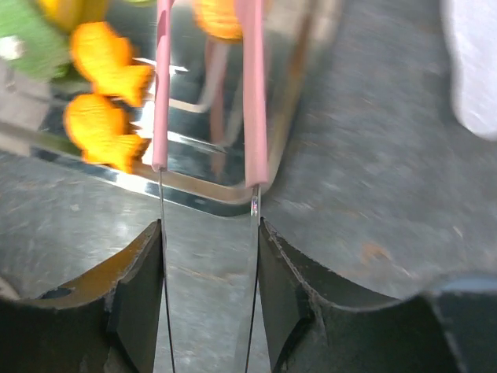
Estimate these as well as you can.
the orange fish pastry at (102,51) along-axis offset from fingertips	13.1 cm
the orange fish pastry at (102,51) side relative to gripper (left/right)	Left
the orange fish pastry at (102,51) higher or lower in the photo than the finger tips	Higher
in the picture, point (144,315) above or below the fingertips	Below
